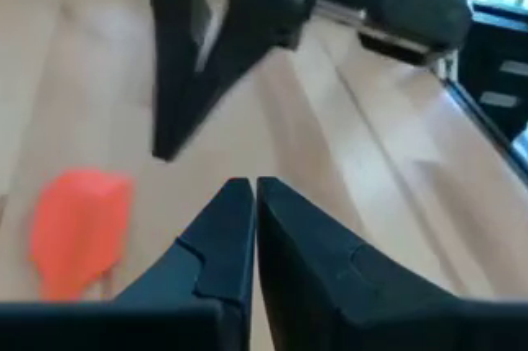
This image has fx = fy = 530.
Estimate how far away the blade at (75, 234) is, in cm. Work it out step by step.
Actual size ≈ 4.1 cm
Endpoints: (30, 234), (128, 234)
Size in the image = 128 - 30 = 98 px
Depth = focal length * actual size / size in the image = 530 * 4.1 / 98 = 22.2 cm
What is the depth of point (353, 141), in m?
0.342
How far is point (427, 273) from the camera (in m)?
0.261
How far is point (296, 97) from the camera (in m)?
0.369
